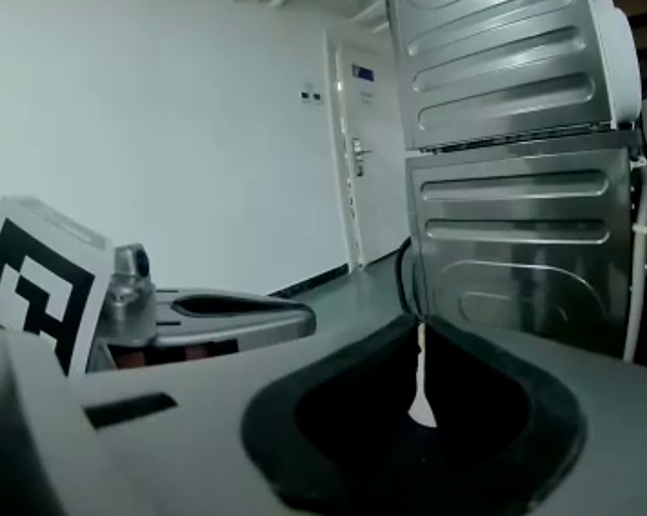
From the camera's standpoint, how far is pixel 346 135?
2165mm

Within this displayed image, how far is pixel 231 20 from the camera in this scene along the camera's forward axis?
5.035 ft

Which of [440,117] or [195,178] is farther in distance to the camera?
[195,178]

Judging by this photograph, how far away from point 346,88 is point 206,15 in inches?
48.24

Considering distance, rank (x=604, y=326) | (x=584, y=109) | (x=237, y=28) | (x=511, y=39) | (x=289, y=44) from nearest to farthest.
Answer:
(x=584, y=109), (x=511, y=39), (x=604, y=326), (x=237, y=28), (x=289, y=44)

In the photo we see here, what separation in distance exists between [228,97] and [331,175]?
3.180 feet

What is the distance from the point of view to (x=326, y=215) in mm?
2240

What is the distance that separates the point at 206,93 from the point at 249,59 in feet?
1.339

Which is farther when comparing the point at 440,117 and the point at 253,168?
the point at 253,168

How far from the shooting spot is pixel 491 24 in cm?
33.6

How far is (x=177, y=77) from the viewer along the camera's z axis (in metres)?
1.486

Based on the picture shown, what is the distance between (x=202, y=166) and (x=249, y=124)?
42.2 cm

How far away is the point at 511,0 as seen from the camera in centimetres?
28.4

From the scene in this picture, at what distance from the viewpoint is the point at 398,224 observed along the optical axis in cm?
264.2

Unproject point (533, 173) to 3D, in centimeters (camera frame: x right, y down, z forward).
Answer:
(38.1, -14.1, 39.0)

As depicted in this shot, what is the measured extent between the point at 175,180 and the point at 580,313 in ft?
6.351

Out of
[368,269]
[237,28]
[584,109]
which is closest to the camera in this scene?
[584,109]

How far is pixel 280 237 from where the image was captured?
206.1 cm

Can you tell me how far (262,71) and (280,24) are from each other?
0.451 meters

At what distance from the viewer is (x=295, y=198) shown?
2.070m

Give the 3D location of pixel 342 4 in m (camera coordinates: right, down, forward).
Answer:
(-0.005, -2.269, 1.888)

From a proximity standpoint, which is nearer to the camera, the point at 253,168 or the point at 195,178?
the point at 195,178

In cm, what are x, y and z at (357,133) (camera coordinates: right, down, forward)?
(24.8, -106.1, 222.3)
